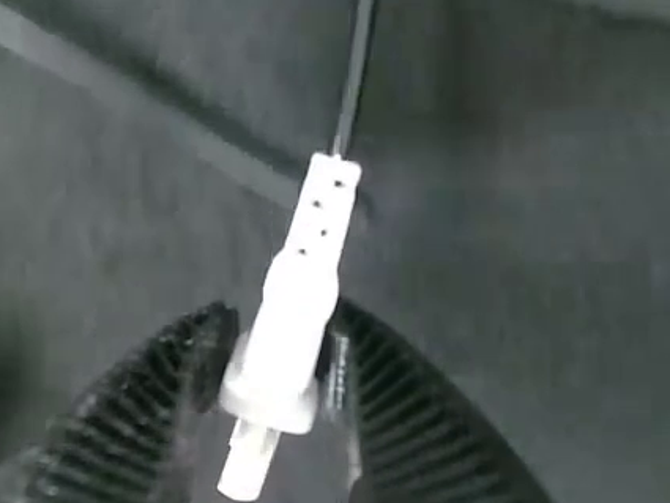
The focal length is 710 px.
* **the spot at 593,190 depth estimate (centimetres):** 15.2
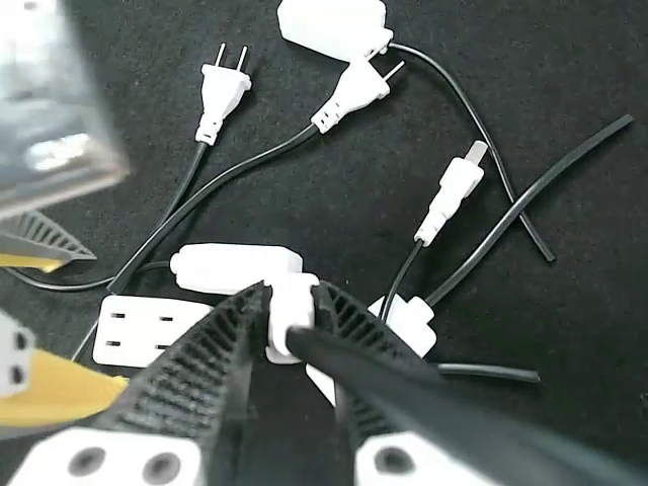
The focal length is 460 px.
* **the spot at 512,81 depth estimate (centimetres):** 21.9
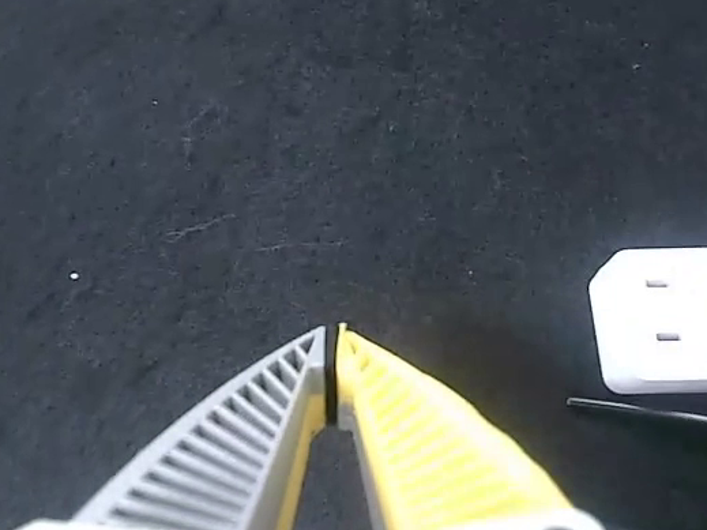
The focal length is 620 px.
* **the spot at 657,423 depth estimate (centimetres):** 14.7
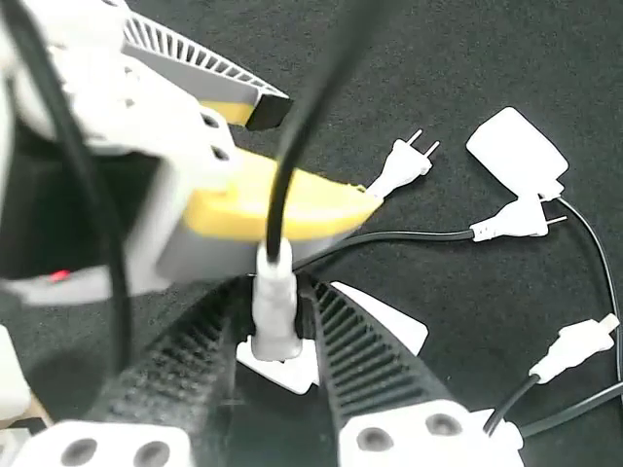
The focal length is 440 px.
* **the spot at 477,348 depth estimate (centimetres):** 21.9
